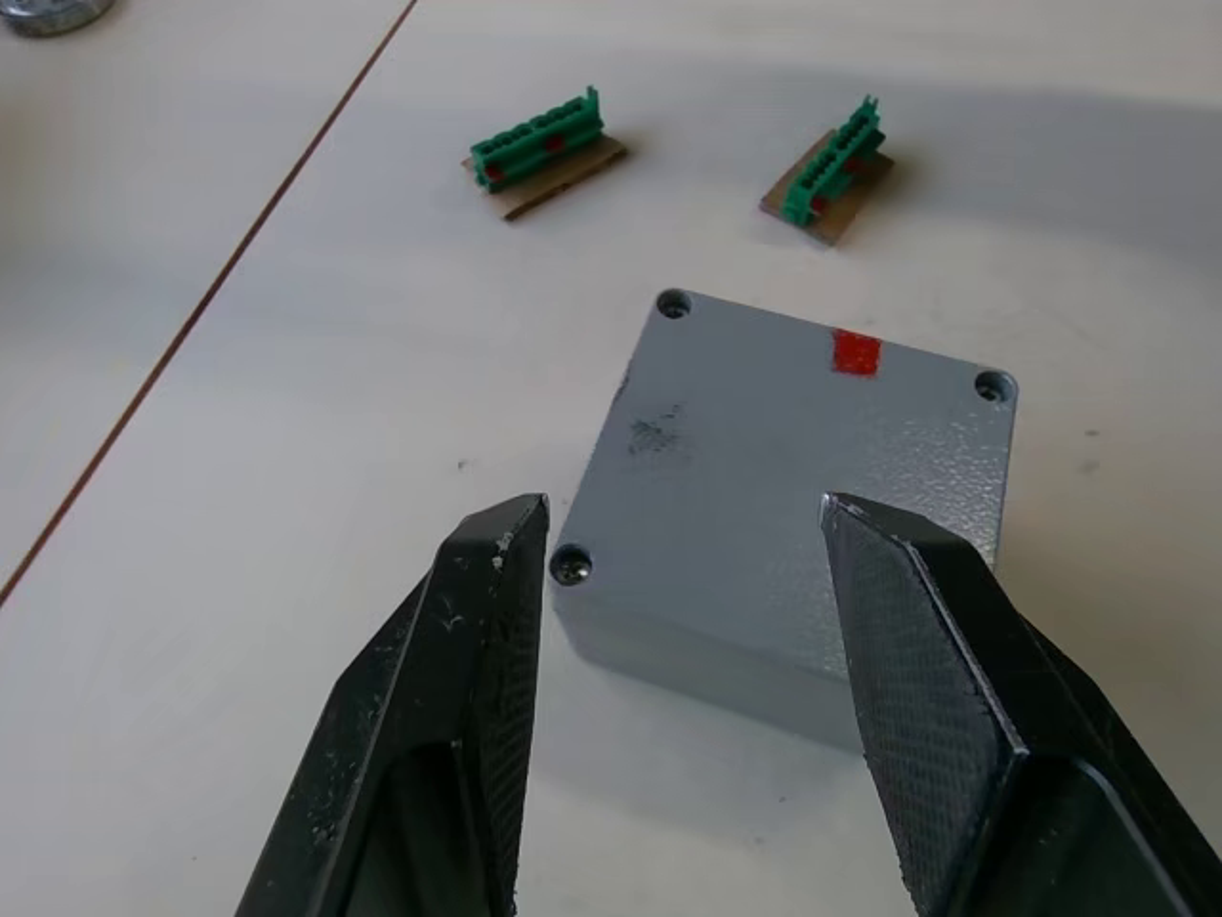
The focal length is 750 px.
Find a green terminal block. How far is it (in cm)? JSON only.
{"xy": [516, 153], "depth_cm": 24.2}
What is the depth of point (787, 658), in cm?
12.6
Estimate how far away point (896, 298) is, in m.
0.226
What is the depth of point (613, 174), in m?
0.255
